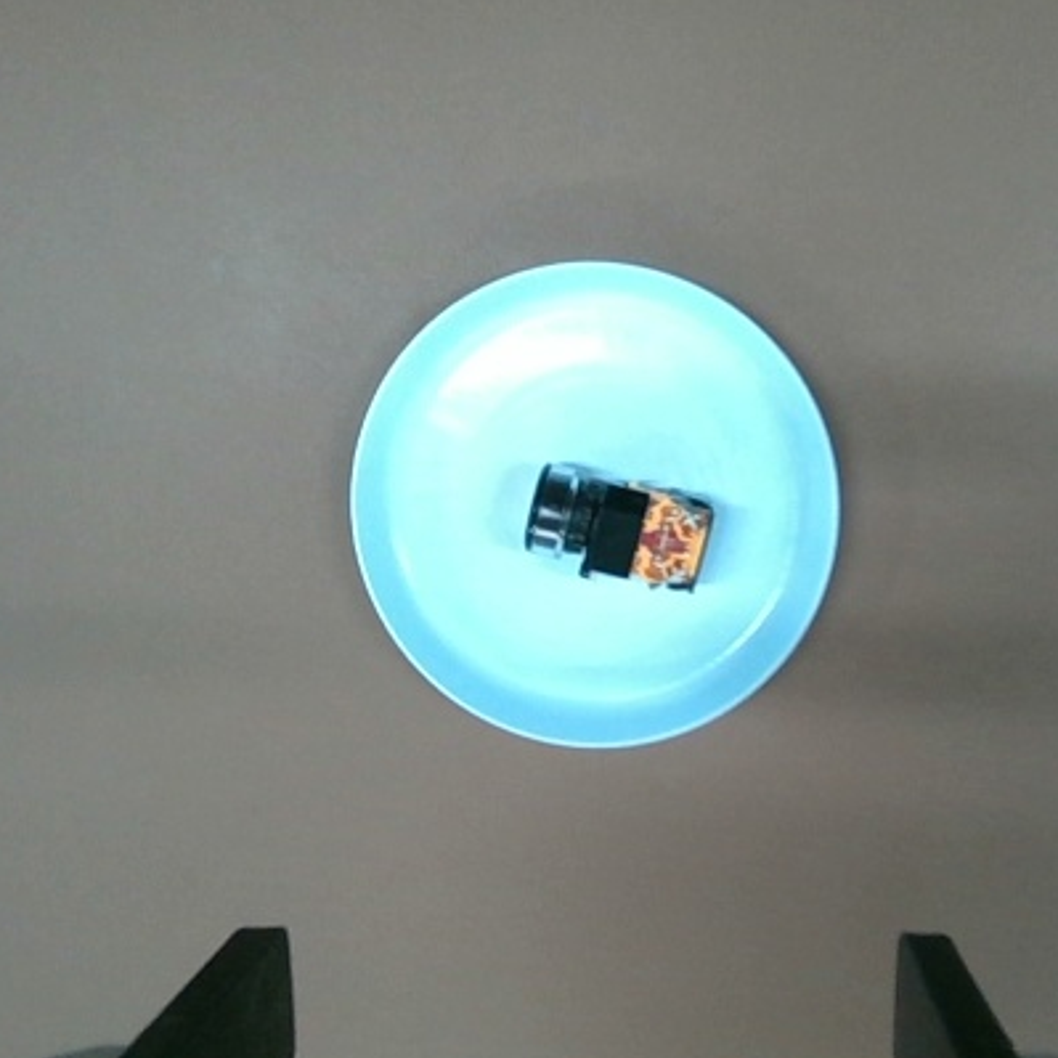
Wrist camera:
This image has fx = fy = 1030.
how wide is the blue plate, more than 40 cm? Write 1 for yes and 0 for no. Answer: 0
For this image, determine the depth of the blue plate. Answer: about 38.8 cm
